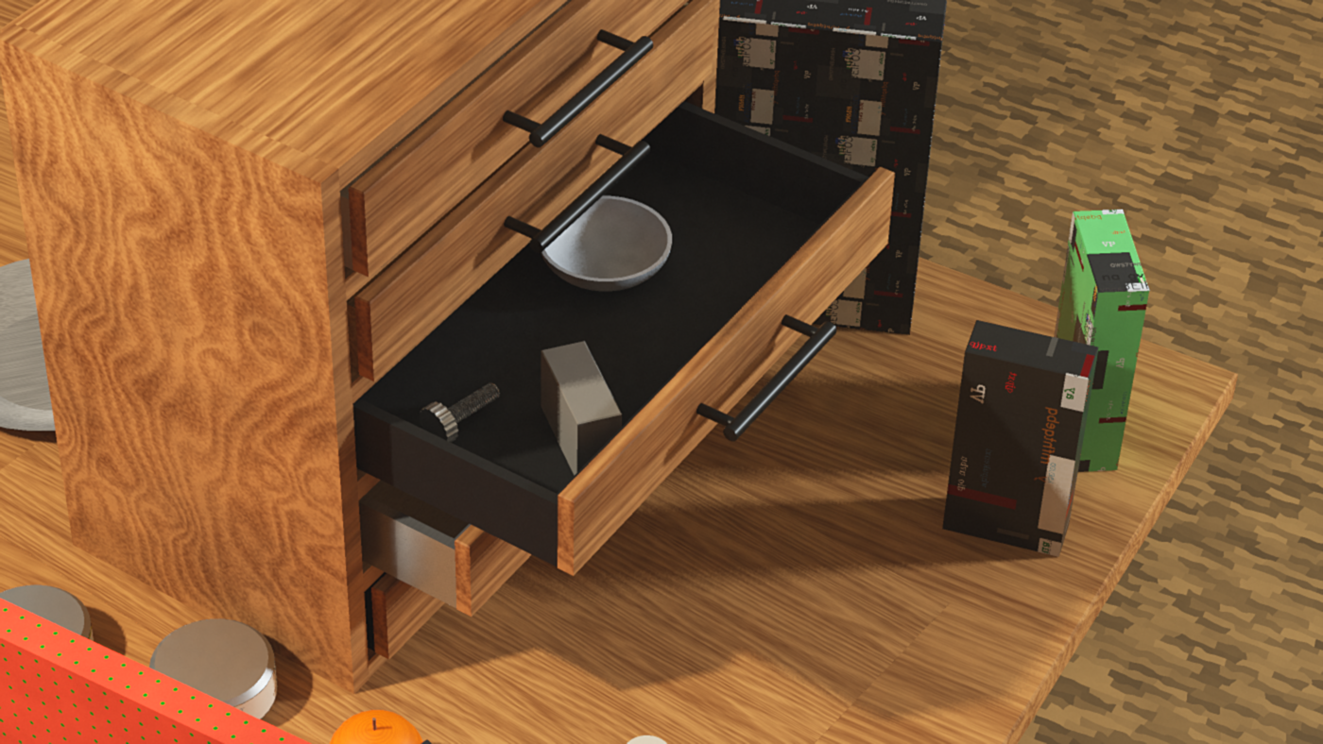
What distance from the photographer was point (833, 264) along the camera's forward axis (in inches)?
80.69

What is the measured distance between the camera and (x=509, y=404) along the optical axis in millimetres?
1988

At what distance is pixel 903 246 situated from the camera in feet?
7.50

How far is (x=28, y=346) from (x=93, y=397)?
302 millimetres

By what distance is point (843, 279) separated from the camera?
207.7cm

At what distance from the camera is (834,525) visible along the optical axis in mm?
2185

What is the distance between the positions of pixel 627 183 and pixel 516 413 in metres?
0.26

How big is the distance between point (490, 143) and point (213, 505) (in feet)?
1.09

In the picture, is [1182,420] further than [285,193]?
Yes

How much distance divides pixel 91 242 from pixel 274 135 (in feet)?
0.66

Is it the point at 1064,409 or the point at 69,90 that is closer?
the point at 69,90

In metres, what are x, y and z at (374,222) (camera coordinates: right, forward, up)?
(-0.174, 1.797, 0.091)

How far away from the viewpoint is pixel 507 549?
1.97 m

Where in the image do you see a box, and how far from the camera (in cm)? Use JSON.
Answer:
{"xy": [577, 402], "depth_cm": 191.5}

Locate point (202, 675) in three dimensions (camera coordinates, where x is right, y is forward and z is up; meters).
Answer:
(-0.311, 2.013, -0.206)

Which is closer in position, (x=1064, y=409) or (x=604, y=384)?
(x=604, y=384)

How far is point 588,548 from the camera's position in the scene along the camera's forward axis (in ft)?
6.16

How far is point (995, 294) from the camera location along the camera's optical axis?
2.38 meters
